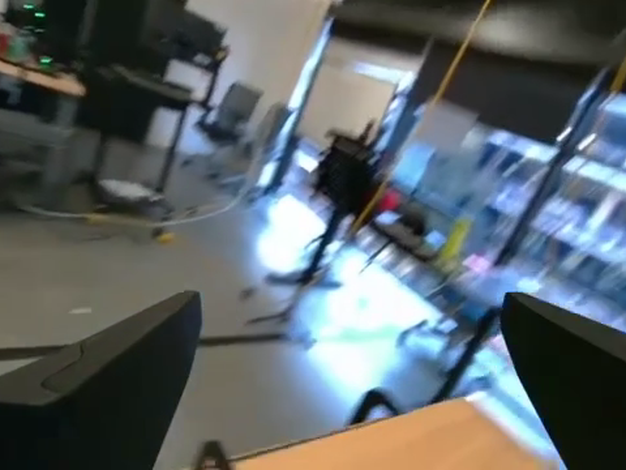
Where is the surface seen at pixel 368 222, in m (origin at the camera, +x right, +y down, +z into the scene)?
(0.324, -0.072, 2.487)

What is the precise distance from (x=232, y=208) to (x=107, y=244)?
4.999 feet

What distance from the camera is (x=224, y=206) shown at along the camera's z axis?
3773 millimetres

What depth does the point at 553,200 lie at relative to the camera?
270.9 cm

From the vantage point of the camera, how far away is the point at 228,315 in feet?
7.194

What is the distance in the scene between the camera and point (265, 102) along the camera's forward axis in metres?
4.005

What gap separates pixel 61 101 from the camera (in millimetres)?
2159

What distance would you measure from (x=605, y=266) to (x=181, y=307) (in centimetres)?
303.4

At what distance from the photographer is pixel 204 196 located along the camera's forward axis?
3.733 meters

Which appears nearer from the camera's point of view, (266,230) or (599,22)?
(599,22)

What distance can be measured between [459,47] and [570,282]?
182.5 centimetres

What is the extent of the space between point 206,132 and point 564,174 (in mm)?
2863

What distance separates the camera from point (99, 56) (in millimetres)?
2180

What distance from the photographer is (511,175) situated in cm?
286.0

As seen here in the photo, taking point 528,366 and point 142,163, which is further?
point 142,163

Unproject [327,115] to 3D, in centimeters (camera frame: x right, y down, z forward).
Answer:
(13.4, -107.8, 383.0)

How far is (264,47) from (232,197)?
1.396 m

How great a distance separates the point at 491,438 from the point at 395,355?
2060mm

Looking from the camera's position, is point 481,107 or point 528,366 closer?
point 528,366

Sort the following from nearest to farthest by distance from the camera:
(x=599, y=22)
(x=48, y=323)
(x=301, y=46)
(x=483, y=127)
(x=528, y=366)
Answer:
(x=528, y=366)
(x=48, y=323)
(x=599, y=22)
(x=483, y=127)
(x=301, y=46)

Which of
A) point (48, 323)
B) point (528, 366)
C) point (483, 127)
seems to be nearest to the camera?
point (528, 366)

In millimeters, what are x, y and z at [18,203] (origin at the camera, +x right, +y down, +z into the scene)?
(-1625, -176, 2310)

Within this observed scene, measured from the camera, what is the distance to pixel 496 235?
2.919 meters
